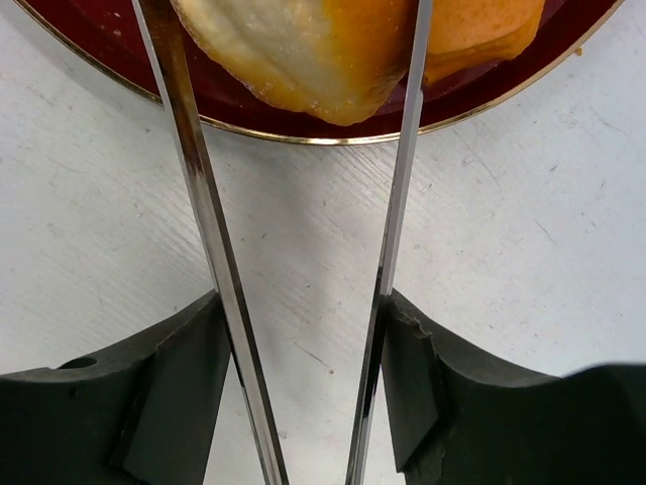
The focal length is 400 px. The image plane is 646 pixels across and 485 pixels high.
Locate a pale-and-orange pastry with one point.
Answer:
(312,51)

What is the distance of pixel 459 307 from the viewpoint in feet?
0.713

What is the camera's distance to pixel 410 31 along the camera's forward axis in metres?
0.112

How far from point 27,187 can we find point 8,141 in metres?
0.020

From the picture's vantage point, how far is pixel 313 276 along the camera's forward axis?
0.668 ft

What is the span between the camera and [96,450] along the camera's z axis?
0.201 feet

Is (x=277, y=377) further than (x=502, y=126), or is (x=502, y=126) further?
(x=277, y=377)

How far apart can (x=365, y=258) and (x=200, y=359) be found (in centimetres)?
11.6

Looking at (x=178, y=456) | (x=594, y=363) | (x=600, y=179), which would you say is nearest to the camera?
(x=178, y=456)

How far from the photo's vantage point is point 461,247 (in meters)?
0.208

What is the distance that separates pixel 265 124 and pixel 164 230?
0.239 feet

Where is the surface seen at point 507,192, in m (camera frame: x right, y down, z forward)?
(0.095, -0.029, 0.202)

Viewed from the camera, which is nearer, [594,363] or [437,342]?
[437,342]

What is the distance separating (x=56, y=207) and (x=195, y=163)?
0.355ft

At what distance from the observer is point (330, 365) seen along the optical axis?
219 mm

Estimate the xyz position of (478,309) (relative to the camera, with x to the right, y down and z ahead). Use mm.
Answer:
(86, 34, 219)

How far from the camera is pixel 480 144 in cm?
19.4

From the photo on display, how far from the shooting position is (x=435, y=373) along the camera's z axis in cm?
7.3
